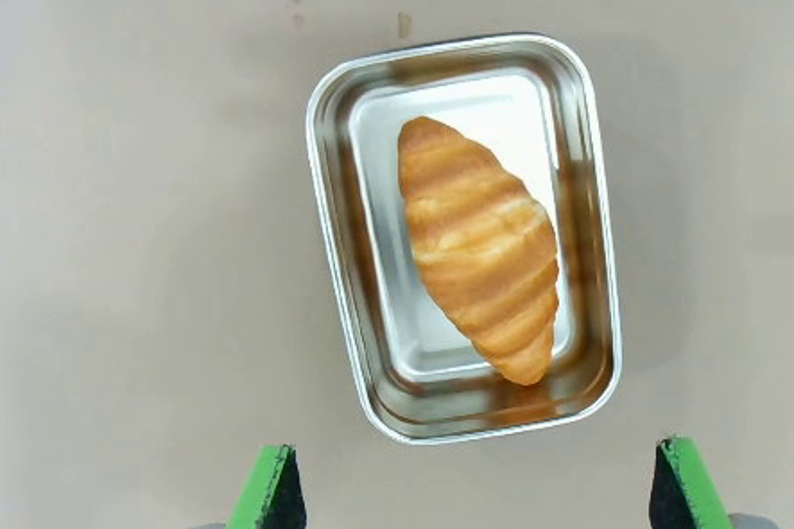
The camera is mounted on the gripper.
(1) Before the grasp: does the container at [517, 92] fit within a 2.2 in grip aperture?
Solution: no
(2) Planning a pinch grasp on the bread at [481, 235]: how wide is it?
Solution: 7 cm
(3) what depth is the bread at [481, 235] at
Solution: 30 cm
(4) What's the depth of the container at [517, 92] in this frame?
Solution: 32 cm
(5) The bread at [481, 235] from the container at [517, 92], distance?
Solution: 8 cm
